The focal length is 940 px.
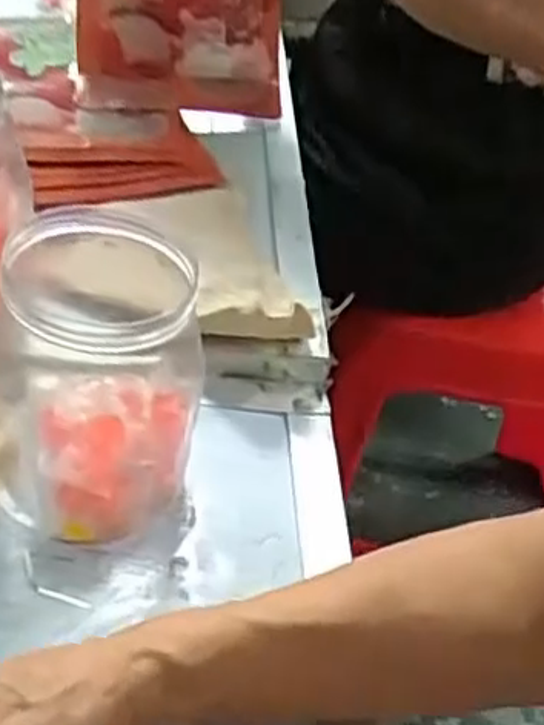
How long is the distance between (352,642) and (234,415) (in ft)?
0.650

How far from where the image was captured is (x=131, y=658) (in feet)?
1.067

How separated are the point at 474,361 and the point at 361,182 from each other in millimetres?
189

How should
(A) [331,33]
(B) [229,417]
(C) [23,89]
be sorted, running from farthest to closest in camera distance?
(A) [331,33], (C) [23,89], (B) [229,417]

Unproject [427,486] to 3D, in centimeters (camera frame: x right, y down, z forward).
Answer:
(22.3, 17.8, 135.2)

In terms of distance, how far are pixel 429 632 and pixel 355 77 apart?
23.15 inches

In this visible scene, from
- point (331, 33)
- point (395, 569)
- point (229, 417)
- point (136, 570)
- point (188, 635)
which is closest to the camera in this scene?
point (188, 635)

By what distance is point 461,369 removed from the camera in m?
0.868

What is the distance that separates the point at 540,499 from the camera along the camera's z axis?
137.7cm

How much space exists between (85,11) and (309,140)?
0.216 metres

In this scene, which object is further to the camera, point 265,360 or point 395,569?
point 265,360

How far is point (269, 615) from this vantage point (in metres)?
0.351

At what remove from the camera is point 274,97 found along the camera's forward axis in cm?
75.9

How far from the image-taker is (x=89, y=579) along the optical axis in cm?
42.3

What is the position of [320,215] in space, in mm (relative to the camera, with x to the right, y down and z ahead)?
(44, -134, 908)

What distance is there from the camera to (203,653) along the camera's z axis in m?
0.335

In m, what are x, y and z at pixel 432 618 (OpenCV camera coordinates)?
(0.062, 0.099, 0.359)

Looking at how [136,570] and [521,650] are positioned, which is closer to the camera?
[521,650]

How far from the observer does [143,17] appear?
752 mm

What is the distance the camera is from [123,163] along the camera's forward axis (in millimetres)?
651

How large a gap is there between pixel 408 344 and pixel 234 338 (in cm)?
34.4

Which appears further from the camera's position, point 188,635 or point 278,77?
point 278,77

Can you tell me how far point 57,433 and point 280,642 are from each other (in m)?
0.147
